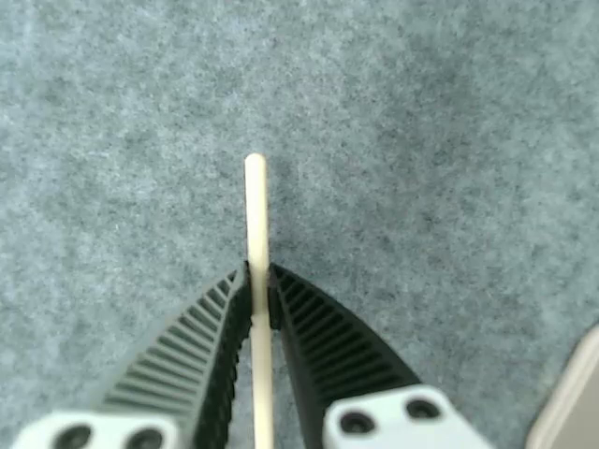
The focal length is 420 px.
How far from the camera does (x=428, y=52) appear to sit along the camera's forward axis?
14.2cm

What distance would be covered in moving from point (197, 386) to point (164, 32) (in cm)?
10.5

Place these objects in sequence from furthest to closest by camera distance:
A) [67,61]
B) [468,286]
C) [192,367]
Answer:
[468,286] > [67,61] > [192,367]

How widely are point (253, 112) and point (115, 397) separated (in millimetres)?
91

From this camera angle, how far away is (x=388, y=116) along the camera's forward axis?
142 mm

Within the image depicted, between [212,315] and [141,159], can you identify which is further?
[141,159]

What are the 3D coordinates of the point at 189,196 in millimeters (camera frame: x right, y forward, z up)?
(-35, 136, 10)

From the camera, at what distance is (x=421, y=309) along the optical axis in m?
0.150

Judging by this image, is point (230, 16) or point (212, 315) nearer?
point (212, 315)

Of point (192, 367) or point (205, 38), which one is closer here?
point (192, 367)

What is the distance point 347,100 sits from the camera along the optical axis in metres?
0.140

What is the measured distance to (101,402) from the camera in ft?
0.250

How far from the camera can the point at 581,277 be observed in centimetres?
15.8

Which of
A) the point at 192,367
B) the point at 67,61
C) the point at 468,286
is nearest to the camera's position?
the point at 192,367

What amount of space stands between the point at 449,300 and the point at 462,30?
0.304ft

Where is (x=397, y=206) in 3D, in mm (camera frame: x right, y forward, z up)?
(34, 145, 7)

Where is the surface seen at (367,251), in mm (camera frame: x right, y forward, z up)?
(24, 145, -8)

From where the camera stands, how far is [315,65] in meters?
0.137

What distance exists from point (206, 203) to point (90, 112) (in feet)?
0.144

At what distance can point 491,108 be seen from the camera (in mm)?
147

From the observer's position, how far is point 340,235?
0.471 feet

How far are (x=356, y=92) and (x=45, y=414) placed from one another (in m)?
0.146

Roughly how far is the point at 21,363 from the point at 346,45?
0.146 m
